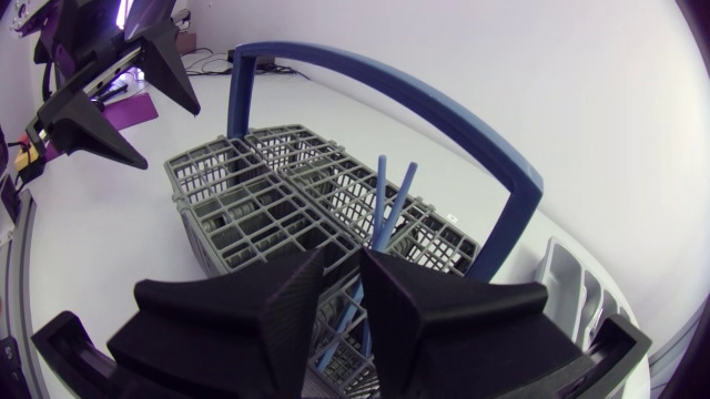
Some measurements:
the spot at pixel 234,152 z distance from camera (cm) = 19.7
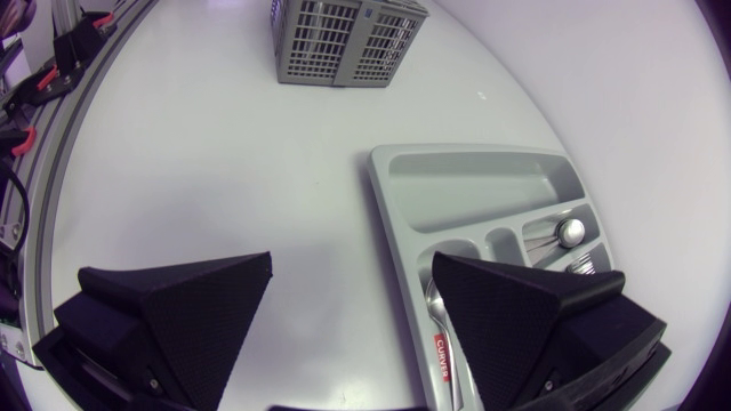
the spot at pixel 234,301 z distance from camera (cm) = 7.0
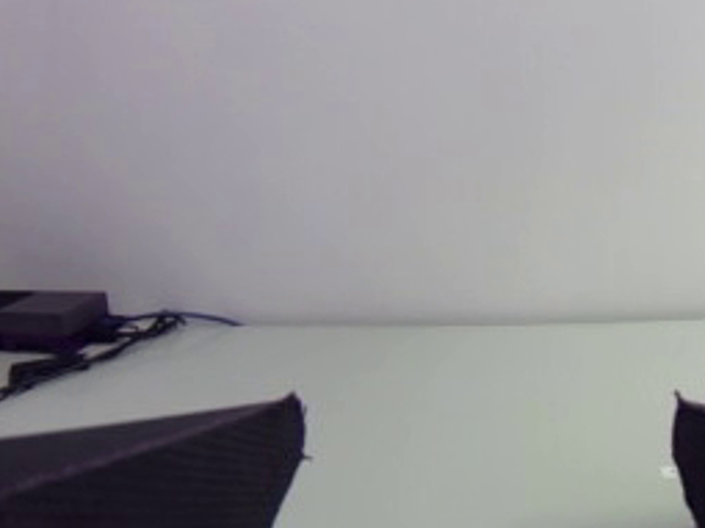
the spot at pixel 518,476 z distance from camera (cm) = 43.1
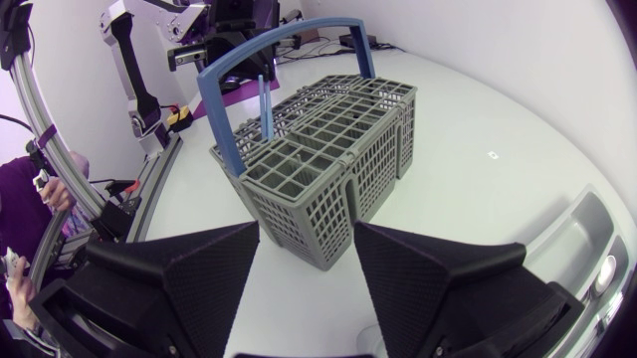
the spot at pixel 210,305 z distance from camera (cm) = 6.3
